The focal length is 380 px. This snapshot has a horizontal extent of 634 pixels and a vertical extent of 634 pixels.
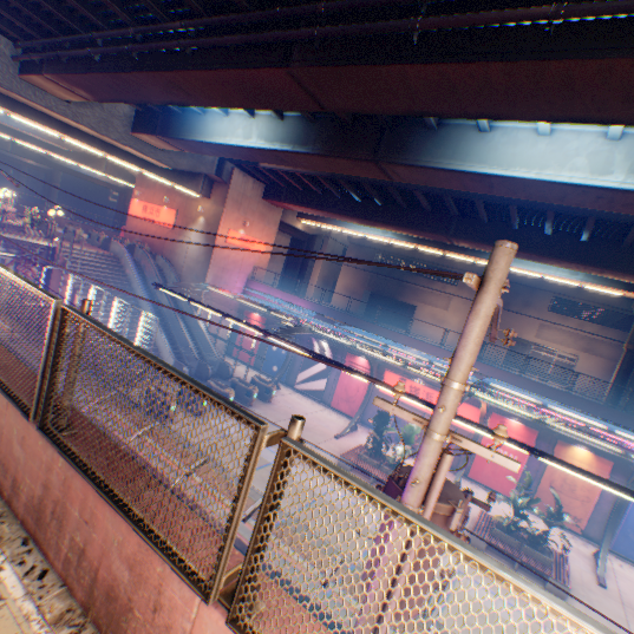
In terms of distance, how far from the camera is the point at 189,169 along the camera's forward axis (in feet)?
87.8

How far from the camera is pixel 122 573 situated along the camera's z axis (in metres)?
2.74

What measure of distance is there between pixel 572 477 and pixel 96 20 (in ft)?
95.3

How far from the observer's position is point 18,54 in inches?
724

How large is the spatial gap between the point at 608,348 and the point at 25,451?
4507cm

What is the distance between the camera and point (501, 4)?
723 centimetres

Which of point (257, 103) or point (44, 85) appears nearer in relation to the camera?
point (257, 103)

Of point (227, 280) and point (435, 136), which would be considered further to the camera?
point (227, 280)

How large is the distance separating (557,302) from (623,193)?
33128mm

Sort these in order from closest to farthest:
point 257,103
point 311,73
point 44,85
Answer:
1. point 311,73
2. point 257,103
3. point 44,85

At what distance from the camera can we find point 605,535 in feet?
57.0

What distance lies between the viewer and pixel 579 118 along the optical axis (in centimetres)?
797

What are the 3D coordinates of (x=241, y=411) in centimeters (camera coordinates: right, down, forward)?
(-43, 55, 217)

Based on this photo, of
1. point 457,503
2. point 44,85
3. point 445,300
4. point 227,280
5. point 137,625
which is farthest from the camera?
point 445,300

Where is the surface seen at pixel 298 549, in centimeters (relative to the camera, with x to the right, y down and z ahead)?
(-64, 812, 1270)

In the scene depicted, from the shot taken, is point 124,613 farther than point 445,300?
No

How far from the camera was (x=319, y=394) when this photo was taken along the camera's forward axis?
2863cm

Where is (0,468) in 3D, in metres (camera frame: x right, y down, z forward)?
(-3.29, 1.59, 3.94)

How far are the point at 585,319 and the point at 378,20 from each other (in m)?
39.5

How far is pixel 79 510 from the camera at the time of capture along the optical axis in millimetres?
3094

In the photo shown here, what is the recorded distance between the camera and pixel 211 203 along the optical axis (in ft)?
99.8

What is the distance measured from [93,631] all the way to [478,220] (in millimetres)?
24555

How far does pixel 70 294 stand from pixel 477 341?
2637cm
